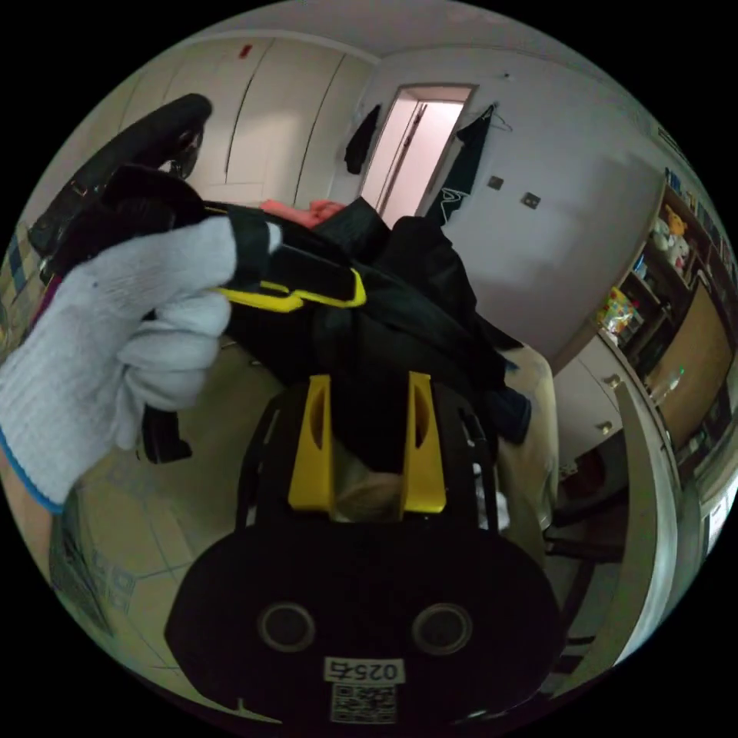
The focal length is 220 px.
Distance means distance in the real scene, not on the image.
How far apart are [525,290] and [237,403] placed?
1.724 m

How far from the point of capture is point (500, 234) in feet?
3.974

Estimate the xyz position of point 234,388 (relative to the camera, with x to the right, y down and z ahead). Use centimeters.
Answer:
(-13.7, 1.2, 19.2)

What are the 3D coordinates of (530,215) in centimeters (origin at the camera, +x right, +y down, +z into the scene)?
(110.1, -111.1, 99.0)

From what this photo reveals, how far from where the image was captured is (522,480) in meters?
0.258

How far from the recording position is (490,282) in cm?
140.5

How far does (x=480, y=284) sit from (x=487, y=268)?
137 mm

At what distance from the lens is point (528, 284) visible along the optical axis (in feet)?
3.935

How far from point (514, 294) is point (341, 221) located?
1476 millimetres

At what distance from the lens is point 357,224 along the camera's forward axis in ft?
1.207

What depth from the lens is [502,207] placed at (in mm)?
1113

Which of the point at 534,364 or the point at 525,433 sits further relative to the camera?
the point at 534,364

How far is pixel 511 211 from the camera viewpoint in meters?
1.077

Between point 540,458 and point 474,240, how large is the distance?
66.81 inches

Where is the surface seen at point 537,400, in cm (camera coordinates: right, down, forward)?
(36.9, 5.1, 39.5)

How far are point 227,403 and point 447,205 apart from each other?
78.77 inches

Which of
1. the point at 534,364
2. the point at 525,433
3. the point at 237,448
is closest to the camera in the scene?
the point at 237,448

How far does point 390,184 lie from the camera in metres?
1.948

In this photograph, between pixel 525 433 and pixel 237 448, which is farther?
pixel 525 433

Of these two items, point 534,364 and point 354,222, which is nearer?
point 354,222

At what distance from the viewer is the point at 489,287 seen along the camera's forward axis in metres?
1.426

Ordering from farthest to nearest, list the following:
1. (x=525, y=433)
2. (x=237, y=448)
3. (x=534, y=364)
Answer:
(x=534, y=364) > (x=525, y=433) > (x=237, y=448)

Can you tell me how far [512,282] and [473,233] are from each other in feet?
1.609
